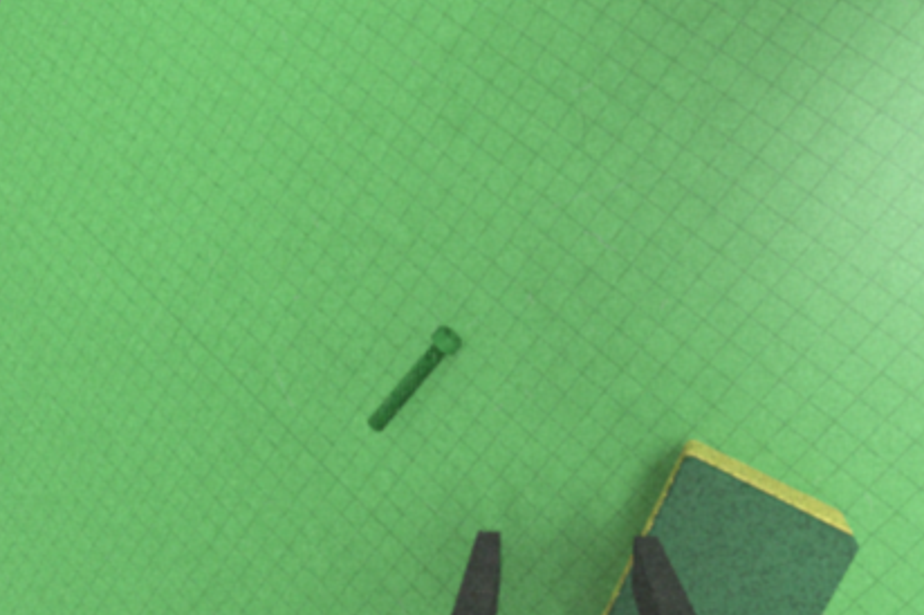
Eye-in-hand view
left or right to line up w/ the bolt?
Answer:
Left
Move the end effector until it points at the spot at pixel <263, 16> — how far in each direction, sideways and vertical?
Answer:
Left 134 mm, up 196 mm
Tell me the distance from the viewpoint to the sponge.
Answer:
Approx. 190 mm
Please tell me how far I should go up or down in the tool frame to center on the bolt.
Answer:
Up 40 mm
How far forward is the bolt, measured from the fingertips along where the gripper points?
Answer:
Approx. 68 mm
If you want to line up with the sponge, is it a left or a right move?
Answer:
Right
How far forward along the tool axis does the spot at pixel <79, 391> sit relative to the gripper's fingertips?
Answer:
Approx. 133 mm
